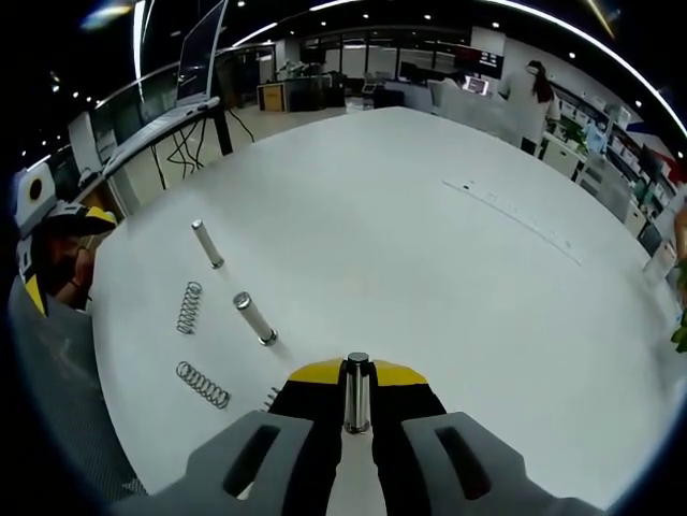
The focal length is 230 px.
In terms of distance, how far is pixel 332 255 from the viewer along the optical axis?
233mm

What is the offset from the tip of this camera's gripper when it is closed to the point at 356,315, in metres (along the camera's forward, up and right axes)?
(0.062, 0.017, 0.000)

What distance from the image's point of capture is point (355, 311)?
190mm

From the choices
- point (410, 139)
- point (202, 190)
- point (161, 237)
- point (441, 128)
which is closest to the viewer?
point (161, 237)

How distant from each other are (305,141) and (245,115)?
5.555m

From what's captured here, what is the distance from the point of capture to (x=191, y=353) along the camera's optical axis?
0.154 m

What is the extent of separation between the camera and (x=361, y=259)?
22.9 centimetres

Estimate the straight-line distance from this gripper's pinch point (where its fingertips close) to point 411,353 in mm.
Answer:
59

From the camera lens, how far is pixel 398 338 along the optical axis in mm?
174

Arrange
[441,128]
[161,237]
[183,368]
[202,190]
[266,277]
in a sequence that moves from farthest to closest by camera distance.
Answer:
[441,128]
[202,190]
[161,237]
[266,277]
[183,368]

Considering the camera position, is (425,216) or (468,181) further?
(468,181)

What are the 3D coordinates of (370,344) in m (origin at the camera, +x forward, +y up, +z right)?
(0.170, -0.064, 0.015)

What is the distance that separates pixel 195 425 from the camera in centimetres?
11.2

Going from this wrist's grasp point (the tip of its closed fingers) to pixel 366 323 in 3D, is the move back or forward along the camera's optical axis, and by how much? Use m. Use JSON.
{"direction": "forward", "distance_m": 0.057}

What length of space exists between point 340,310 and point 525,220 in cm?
33.2

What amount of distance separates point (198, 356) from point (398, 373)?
0.558ft

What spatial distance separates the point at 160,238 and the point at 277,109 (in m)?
5.236

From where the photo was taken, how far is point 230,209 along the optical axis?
0.291 m

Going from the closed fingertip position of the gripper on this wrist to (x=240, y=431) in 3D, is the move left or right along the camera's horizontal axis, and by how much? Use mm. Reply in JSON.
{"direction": "left", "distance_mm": 36}

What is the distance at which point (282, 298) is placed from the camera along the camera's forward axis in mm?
197

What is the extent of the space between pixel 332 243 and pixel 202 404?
0.669ft

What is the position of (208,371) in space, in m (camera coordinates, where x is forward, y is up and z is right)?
(0.145, -0.090, -0.119)

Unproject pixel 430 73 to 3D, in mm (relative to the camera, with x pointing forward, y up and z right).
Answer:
(3154, 3752, 1574)

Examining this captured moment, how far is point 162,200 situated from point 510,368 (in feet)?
1.956

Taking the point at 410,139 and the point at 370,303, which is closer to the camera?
the point at 370,303

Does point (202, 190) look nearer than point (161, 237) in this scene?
No

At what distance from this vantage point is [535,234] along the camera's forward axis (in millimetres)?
269
